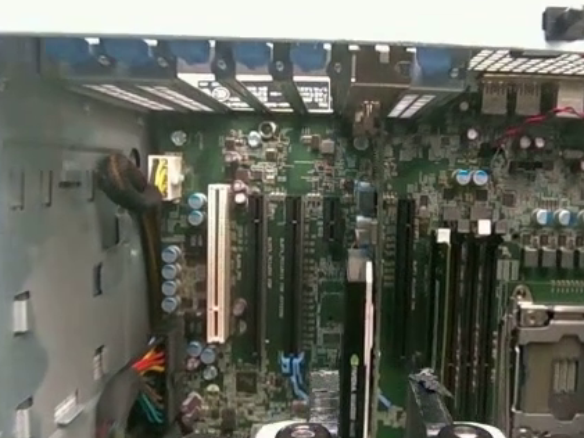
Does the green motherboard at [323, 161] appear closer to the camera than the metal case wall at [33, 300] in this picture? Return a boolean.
false
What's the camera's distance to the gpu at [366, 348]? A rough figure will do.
around 221 mm
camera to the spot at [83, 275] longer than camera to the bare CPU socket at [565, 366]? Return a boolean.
false
